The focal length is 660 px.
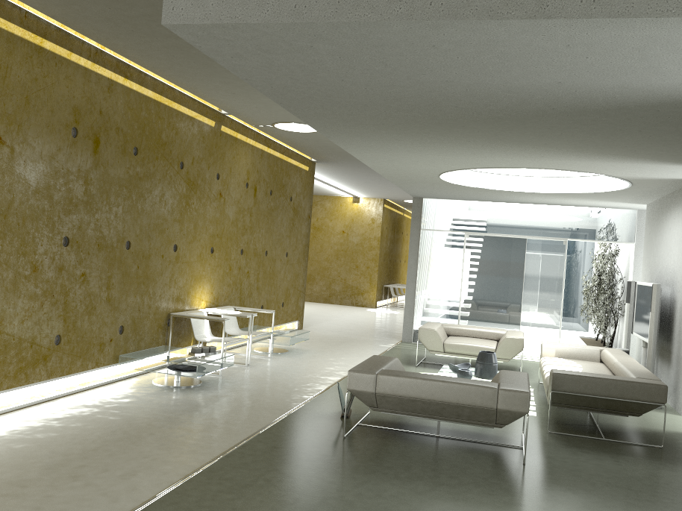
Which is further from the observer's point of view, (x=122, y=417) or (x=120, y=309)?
(x=120, y=309)

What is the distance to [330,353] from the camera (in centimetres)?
1012

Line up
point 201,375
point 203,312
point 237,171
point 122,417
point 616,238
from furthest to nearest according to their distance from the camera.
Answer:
1. point 616,238
2. point 237,171
3. point 203,312
4. point 201,375
5. point 122,417

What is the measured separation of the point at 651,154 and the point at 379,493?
4165 millimetres

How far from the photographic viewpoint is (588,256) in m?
17.3

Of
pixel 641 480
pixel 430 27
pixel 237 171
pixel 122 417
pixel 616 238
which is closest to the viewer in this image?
pixel 430 27

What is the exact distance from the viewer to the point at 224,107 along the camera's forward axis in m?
8.50

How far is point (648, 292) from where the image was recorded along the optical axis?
8702mm

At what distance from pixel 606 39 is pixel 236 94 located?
17.0 ft

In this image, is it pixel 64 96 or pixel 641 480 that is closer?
pixel 641 480

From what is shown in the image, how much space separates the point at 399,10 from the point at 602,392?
4.35m

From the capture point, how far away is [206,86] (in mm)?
7491

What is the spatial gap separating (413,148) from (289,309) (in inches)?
235

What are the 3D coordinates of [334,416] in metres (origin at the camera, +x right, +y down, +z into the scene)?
(-0.06, 1.52, 6.24)

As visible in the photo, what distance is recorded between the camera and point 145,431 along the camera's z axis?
5295 mm

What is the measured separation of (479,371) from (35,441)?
15.8ft

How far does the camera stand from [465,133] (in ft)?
19.4

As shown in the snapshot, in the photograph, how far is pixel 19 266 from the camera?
18.1 feet

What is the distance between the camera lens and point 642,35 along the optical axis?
3.19 metres

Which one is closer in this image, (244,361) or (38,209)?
(38,209)

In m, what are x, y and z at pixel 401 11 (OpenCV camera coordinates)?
(0.30, -1.21, 3.26)

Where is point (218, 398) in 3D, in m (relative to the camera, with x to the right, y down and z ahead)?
(-1.22, 1.43, 6.61)

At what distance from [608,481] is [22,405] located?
15.8ft
